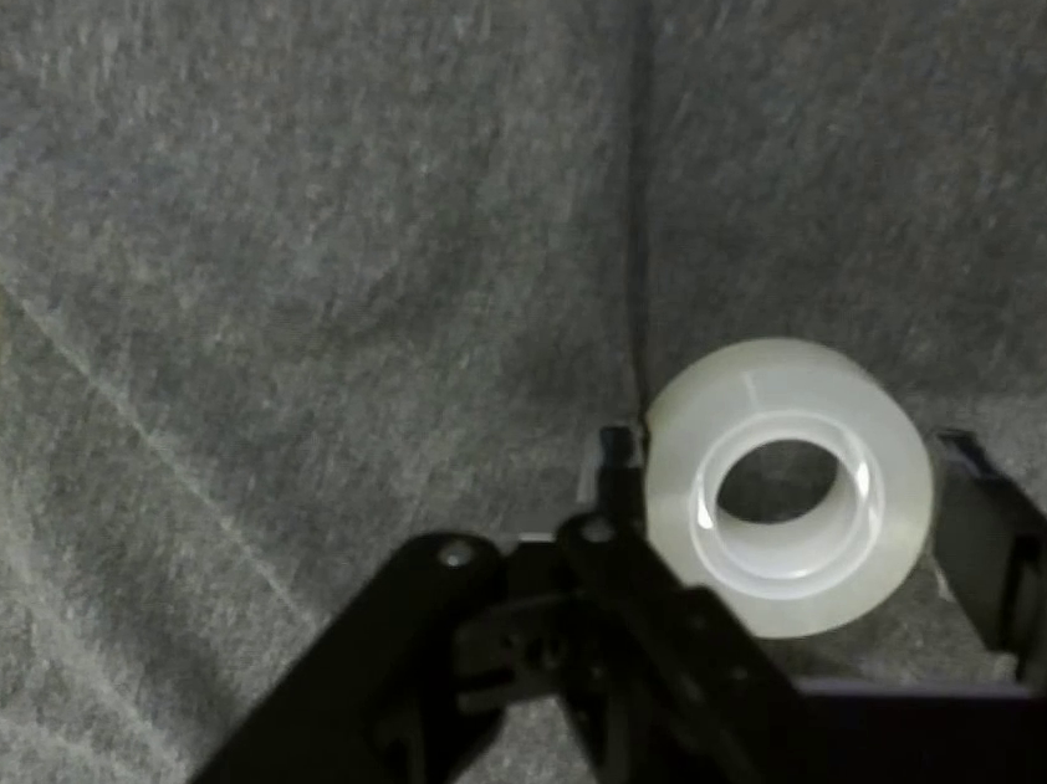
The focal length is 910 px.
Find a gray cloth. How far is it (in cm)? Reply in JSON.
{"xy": [1033, 162], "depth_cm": 16.4}
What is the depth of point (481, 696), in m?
0.115
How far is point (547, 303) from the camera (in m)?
0.175
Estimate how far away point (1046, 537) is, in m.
0.126
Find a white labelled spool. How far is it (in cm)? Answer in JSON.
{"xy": [802, 572], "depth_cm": 18.5}
